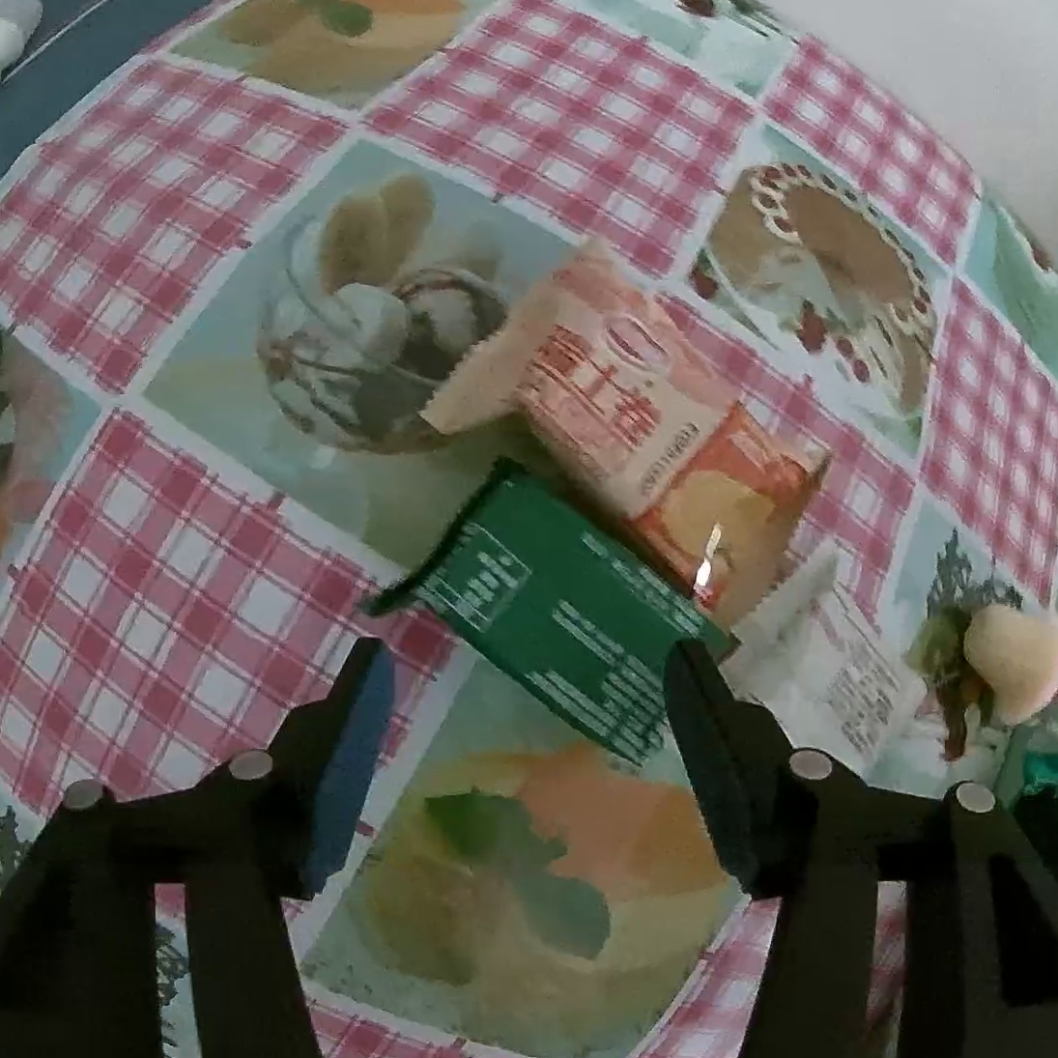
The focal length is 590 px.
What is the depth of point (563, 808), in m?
0.148
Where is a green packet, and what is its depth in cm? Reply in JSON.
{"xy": [525, 579], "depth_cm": 13.4}
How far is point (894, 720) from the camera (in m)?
0.160
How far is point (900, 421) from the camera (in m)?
0.197
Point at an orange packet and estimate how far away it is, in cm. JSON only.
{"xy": [615, 391], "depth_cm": 13.4}
